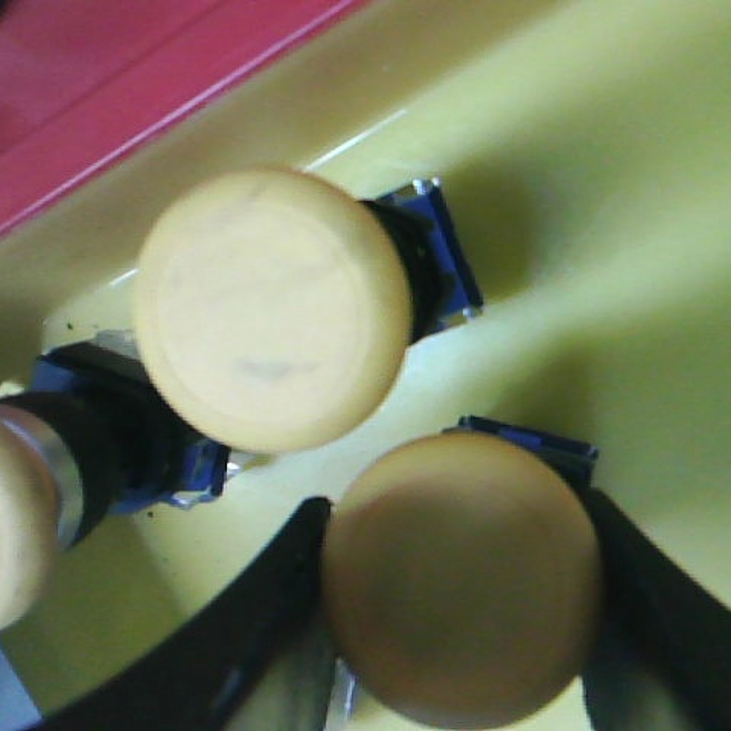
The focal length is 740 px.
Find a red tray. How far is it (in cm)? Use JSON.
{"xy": [66, 49], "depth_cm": 18.0}
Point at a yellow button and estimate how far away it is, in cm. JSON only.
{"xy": [273, 308], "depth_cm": 9.7}
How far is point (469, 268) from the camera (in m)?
0.155
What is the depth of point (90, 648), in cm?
17.9
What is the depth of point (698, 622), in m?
0.077
